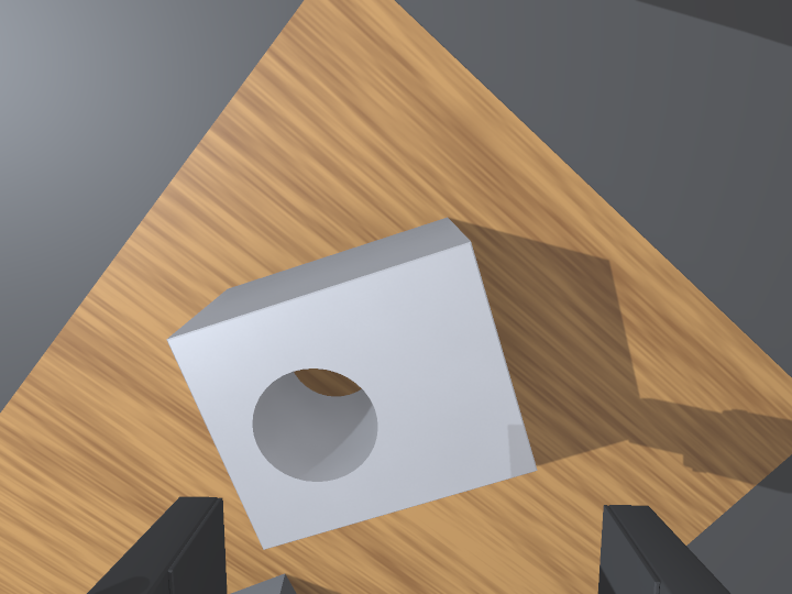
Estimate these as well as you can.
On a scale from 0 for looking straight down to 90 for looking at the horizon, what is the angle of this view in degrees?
15
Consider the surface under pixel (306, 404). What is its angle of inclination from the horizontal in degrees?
90
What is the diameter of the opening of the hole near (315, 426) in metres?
0.043
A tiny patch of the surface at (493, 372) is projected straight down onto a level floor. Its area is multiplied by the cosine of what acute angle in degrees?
0
